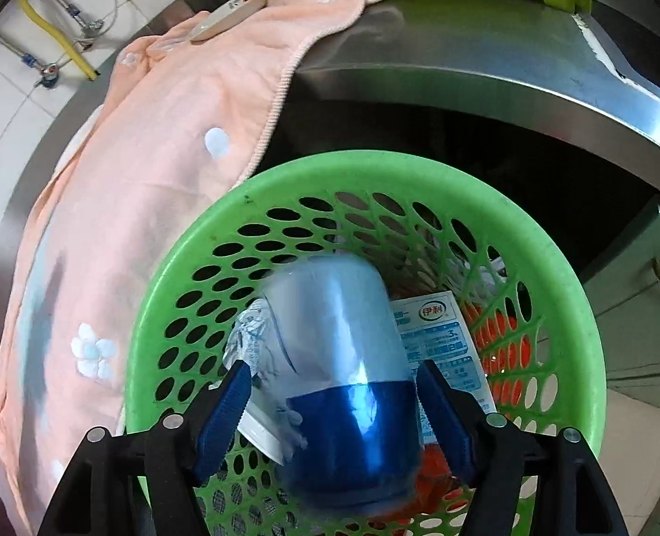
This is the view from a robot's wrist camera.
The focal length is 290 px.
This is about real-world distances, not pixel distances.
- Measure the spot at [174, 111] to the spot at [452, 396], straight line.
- about 27.4 centimetres
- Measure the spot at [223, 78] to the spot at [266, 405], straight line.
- about 23.2 centimetres
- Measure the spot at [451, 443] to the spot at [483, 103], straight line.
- about 16.3 centimetres
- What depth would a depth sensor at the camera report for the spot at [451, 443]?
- about 7.0 centimetres
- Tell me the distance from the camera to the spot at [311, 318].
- about 10.9 centimetres
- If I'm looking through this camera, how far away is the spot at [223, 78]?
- about 18.4 centimetres
